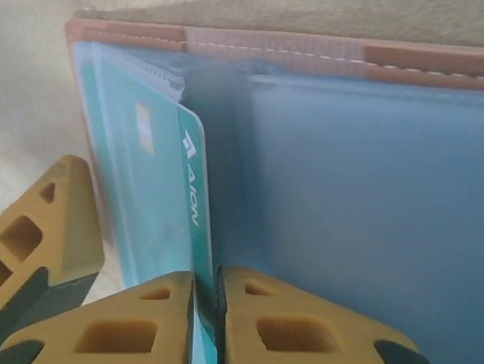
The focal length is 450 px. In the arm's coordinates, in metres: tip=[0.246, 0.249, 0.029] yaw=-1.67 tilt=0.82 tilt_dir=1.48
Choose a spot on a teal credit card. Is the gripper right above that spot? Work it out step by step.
Teal credit card: pixel (193, 198)
Spot straight below the gripper: (258, 254)
Offset right in the image ≈ -0.009 m
Offset up in the image ≈ 0.017 m
Image right, in the arm's axes = (cos(yaw), sin(yaw)) = (cos(-1.67), sin(-1.67)) = (-0.099, -0.995)
Image up, in the arm's axes = (-sin(yaw), cos(yaw)) = (0.995, -0.099)
Move = offset right * image right + offset up * image up = -0.009 * (-0.099, -0.995) + 0.017 * (0.995, -0.099) = (0.018, 0.007) m
Goal = tip + move = (0.246, 0.249) + (0.018, 0.007) = (0.264, 0.256) m
Length of the move = sqrt(0.018^2 + 0.007^2) = 0.019 m
Lined up (within 0.02 m)? 0.019 < 0.02, so yes
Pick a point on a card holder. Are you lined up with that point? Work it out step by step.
Card holder: pixel (392, 221)
Spot straight below the gripper: (258, 254)
Offset right in the image ≈ 0.027 m
Offset up in the image ≈ 0.024 m
Image right, in the arm's axes = (cos(yaw), sin(yaw)) = (cos(-1.67), sin(-1.67)) = (-0.099, -0.995)
Image up, in the arm's axes = (-sin(yaw), cos(yaw)) = (0.995, -0.099)
Move = offset right * image right + offset up * image up = 0.027 * (-0.099, -0.995) + 0.024 * (0.995, -0.099) = (0.021, -0.029) m
Goal = tip + move = (0.246, 0.249) + (0.021, -0.029) = (0.267, 0.220) m
Length of the move = sqrt(0.021^2 + (-0.029)^2) = 0.036 m
Lined up (within 0.02 m)? 0.036 >= 0.02, so no
